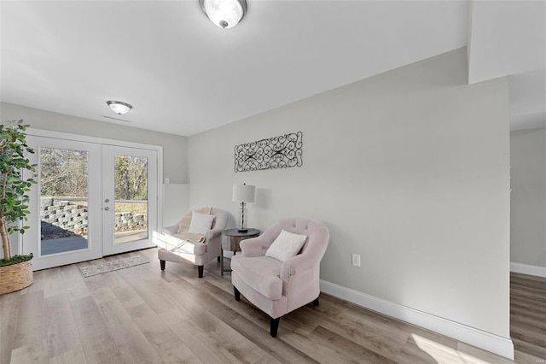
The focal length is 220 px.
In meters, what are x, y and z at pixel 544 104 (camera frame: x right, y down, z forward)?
(2.96, -0.84, 2.39)

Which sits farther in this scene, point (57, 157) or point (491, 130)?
point (57, 157)

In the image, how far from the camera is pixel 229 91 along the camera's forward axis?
105 inches

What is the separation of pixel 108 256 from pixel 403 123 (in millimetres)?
4915

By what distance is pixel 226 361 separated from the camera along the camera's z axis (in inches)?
61.6

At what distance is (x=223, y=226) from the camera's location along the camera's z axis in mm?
3469

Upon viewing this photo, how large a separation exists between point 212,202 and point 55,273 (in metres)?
2.44

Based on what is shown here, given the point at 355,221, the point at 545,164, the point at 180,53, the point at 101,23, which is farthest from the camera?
the point at 545,164

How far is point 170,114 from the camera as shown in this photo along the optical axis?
355cm

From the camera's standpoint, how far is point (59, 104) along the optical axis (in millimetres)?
3102

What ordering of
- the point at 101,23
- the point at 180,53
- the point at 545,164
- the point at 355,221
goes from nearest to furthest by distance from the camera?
the point at 101,23, the point at 180,53, the point at 355,221, the point at 545,164

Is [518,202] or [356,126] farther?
[518,202]

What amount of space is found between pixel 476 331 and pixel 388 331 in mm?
630

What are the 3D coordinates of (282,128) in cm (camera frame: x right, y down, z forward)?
(14, -75, 309)

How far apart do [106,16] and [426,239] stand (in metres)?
3.03

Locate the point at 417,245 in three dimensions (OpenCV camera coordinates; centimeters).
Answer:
(131, 58, 199)

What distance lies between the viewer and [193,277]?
305 cm

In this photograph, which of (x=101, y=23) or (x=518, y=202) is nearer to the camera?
(x=101, y=23)

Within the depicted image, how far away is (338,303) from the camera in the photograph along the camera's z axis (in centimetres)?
236

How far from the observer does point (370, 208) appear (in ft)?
7.47

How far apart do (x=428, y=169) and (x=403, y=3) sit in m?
1.28

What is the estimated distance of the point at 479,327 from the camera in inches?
67.3

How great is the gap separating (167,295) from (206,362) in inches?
48.6
